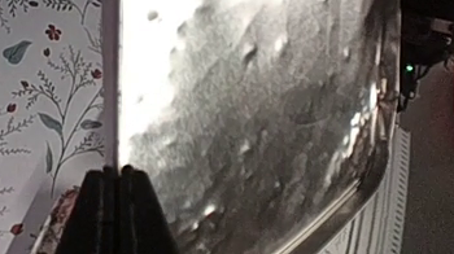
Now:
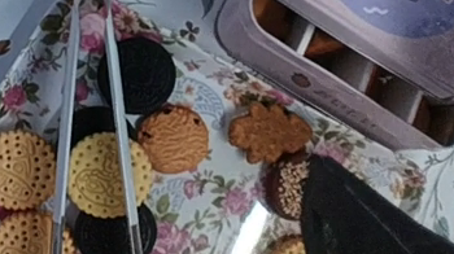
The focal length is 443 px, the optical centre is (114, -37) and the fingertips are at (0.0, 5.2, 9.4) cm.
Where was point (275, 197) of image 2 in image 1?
out of view
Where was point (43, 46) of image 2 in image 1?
[49, 226]
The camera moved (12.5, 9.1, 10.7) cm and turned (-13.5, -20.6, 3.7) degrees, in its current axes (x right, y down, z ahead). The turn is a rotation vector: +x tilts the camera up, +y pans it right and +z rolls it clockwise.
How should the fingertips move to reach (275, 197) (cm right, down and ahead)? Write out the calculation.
In image 1: out of view, so can't triangulate
Estimated depth ≈ 22.7 cm
Right of the camera ≈ 9.6 cm
Down from the camera ≈ 14.0 cm
From the fingertips = (right, down, depth) - fingertips = (9.6, 14.0, 22.7) - (0.0, 5.2, 9.4) = (9.6, 8.8, 13.3) cm
Between the fingers? no
